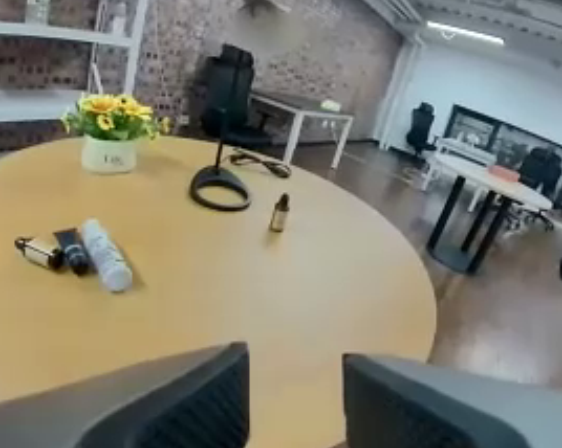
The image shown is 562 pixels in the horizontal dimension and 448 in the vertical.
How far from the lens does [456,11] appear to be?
4.17m

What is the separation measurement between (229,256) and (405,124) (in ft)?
20.13

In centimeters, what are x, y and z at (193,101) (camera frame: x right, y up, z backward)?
(-83.1, 114.9, -279.9)

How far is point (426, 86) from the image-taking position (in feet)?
17.41

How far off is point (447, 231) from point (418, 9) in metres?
4.14

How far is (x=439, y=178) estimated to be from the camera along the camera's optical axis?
5070 millimetres

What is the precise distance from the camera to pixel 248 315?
43.4 cm

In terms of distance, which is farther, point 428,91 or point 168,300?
point 428,91

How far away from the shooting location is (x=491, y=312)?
6.442 ft

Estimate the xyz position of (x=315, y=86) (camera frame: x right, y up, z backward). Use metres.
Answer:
(0.480, 1.912, -4.136)

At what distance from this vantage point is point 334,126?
16.495 feet

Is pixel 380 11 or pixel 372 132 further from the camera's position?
pixel 372 132

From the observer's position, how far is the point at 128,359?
324 mm

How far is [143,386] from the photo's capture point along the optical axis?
0.08 m

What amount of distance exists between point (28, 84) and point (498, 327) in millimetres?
3526

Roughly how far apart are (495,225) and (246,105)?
234.9 cm

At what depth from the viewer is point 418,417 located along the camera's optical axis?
0.07 metres

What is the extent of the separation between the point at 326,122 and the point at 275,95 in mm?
1651

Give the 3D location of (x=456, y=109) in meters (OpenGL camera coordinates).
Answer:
(3.230, 2.056, -5.123)

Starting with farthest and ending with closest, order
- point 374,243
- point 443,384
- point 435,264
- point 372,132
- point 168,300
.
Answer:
point 372,132 > point 435,264 > point 374,243 > point 168,300 > point 443,384

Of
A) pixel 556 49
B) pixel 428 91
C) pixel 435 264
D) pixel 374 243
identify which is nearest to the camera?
pixel 374 243

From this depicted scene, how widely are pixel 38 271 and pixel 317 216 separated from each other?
1.907 ft

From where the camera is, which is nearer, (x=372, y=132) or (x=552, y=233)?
(x=552, y=233)
